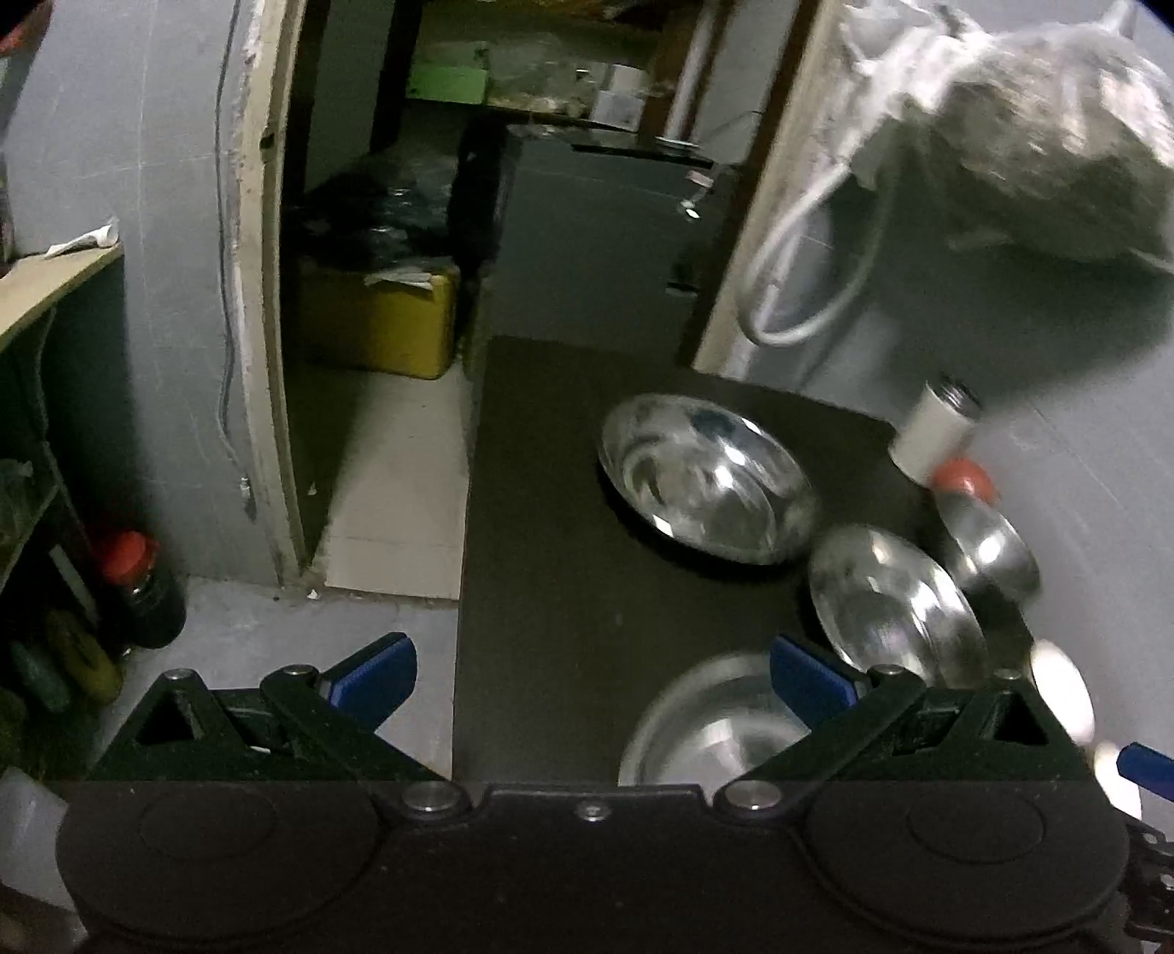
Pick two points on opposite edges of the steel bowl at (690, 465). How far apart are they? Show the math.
True size ≈ 16.4 cm
Edges: (602, 430), (814, 526)
Apparent size = √((814 - 602)² + (526 - 430)²) = 233 px
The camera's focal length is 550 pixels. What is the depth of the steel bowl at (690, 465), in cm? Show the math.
Distance = focal length × true size / apparent size = 550 × 16.4 / 233 = 38.7 cm
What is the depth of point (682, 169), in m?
0.90
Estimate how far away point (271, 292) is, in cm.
68.8
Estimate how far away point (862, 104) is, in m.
0.43
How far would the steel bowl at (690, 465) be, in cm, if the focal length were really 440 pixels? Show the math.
Distance = focal length × true size / apparent size = 440 × 16.4 / 233 = 31.0 cm
